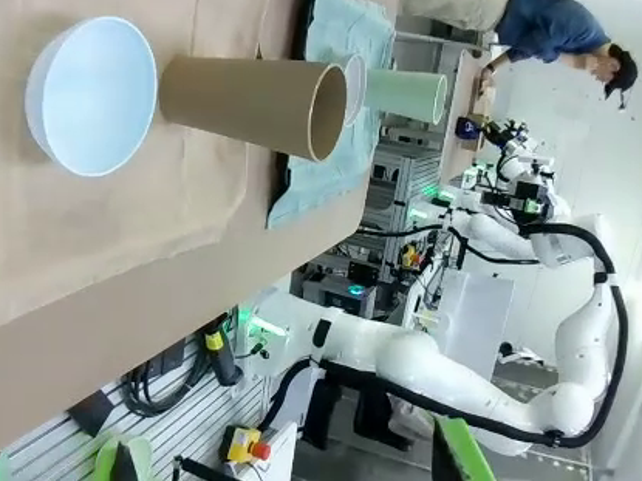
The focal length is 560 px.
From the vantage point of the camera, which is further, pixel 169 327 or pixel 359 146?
pixel 359 146

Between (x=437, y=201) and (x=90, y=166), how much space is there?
2.710 m

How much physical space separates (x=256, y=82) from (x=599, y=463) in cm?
489.9

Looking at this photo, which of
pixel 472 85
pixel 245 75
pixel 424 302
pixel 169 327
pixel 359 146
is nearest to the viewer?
pixel 245 75

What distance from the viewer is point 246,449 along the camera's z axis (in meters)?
1.175

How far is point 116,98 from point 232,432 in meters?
0.986

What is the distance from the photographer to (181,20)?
500 mm

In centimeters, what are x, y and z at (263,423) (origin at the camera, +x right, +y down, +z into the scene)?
(-14.3, 45.0, 133.4)

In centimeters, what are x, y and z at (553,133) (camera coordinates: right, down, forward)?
(210.7, -97.8, 475.7)

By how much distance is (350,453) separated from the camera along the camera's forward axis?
4.084 m

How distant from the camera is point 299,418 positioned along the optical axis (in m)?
1.454

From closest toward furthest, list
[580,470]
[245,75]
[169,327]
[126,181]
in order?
[245,75], [126,181], [169,327], [580,470]

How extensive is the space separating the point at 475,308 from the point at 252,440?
1.699 m

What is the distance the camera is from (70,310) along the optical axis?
467 mm

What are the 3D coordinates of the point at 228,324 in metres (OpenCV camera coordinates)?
(-0.182, 0.163, 1.080)

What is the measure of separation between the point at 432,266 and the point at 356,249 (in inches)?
16.33

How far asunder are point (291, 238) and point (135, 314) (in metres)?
0.391

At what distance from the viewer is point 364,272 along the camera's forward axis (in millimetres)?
2694

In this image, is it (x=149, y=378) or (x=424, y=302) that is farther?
(x=424, y=302)

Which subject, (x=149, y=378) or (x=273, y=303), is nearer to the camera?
(x=149, y=378)

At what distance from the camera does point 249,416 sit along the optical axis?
1.306 meters

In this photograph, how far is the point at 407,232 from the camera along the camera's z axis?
8.450ft

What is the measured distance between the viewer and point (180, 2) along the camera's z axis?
1.609 ft
